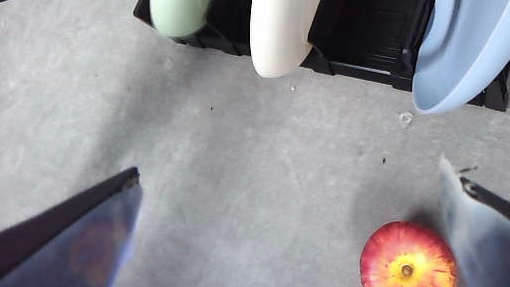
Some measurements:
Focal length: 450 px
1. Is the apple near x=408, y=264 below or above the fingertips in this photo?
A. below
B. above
A
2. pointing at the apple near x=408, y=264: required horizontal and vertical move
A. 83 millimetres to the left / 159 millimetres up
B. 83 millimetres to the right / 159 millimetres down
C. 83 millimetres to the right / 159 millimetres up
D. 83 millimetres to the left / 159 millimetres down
B
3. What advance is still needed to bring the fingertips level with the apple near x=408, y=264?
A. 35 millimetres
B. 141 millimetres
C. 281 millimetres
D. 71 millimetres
B
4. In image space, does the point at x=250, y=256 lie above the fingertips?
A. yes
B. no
B
